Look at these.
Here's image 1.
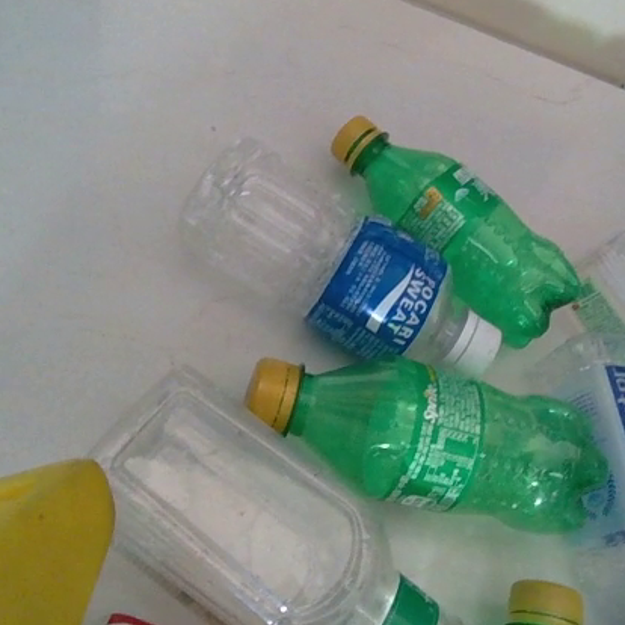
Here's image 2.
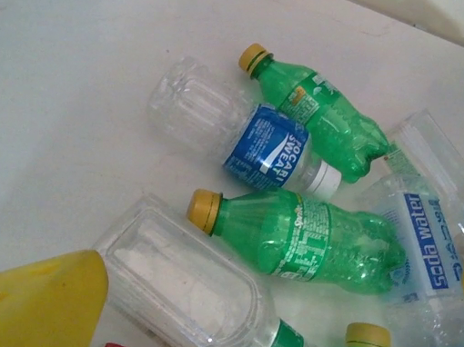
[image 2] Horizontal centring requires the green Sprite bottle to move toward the left.
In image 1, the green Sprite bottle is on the right.
